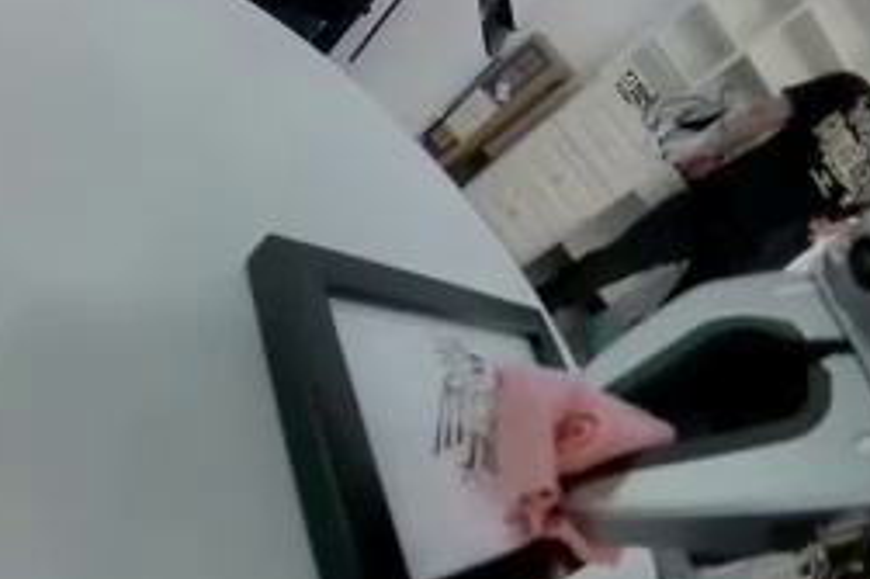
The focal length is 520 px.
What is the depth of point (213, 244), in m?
0.14
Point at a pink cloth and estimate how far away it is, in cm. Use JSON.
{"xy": [559, 431], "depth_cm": 14.5}
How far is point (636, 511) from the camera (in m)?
0.14
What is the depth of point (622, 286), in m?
1.99
